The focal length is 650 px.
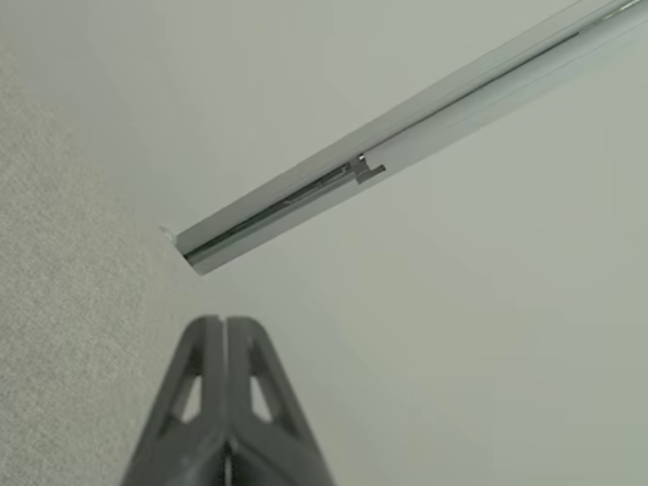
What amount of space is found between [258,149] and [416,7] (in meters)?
0.220

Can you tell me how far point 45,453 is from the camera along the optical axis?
0.237 m

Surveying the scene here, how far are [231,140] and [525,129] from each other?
325 mm

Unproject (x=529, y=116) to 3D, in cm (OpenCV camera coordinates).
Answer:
(22.2, -13.7, 75.5)

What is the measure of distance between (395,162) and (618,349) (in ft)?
1.355

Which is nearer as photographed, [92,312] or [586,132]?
[92,312]

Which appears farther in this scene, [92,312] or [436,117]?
[436,117]

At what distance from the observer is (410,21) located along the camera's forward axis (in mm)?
705

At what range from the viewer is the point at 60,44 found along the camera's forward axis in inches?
26.25

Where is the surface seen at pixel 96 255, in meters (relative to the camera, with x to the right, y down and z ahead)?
(-0.131, 0.007, 0.362)

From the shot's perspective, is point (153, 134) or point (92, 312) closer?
point (92, 312)

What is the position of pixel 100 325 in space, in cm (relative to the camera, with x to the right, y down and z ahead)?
(-11.6, 4.3, 32.4)

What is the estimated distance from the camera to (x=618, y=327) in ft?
2.920

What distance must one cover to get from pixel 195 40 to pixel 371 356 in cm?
45.6

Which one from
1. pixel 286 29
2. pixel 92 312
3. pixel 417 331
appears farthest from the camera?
pixel 417 331

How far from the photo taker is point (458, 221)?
801mm

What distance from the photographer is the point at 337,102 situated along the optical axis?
0.733 metres

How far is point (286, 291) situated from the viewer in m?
0.821

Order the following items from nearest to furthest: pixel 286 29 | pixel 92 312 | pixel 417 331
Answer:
1. pixel 92 312
2. pixel 286 29
3. pixel 417 331

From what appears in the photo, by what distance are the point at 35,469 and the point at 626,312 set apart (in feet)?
2.683

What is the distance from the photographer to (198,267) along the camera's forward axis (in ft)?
2.597

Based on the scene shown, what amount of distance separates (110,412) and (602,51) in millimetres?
648

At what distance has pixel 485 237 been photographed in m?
0.814
